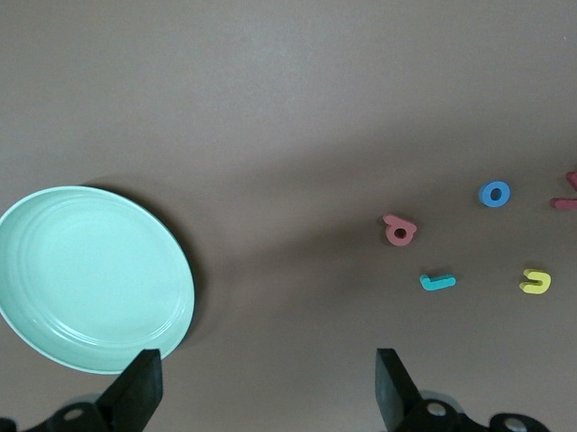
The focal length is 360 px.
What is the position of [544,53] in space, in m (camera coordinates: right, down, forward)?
(0.212, -0.135, 0.298)

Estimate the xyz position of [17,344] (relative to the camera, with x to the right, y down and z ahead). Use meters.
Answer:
(-0.296, 0.140, 0.395)

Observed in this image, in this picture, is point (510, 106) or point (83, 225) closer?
point (510, 106)

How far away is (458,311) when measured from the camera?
36.5 cm

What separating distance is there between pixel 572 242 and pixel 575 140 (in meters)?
0.097

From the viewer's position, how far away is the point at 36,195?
12.51 inches

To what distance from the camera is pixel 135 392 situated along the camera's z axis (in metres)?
0.125

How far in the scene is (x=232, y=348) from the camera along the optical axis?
1.267 ft

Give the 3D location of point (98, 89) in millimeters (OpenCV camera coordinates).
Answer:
(-167, -111, 319)

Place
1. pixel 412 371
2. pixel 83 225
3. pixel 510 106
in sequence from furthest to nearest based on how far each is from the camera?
pixel 412 371
pixel 83 225
pixel 510 106

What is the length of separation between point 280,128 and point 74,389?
37.1 cm

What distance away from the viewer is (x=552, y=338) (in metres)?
0.370

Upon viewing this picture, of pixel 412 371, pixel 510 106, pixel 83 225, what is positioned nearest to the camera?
pixel 510 106

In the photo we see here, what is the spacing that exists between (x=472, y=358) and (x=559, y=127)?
0.242m

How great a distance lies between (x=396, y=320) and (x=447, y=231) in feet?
0.345

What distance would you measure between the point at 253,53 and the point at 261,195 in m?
0.122

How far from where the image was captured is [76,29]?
30.7cm

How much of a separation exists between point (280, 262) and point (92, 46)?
252mm

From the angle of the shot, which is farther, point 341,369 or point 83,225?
point 341,369

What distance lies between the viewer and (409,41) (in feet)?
0.983

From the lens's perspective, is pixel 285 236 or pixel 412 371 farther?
pixel 412 371

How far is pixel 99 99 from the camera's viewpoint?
32.2cm

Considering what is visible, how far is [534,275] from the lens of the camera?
13.55 inches
